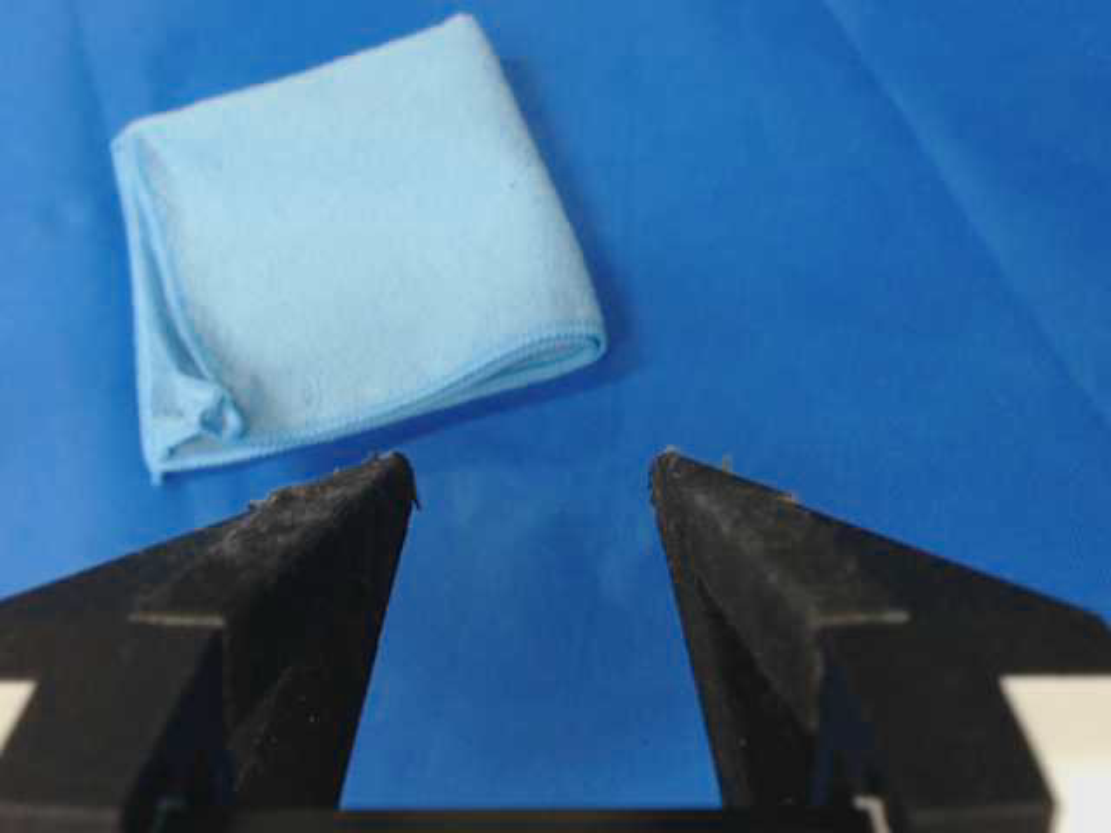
The width of the towel at (348, 245) is 14 centimetres.
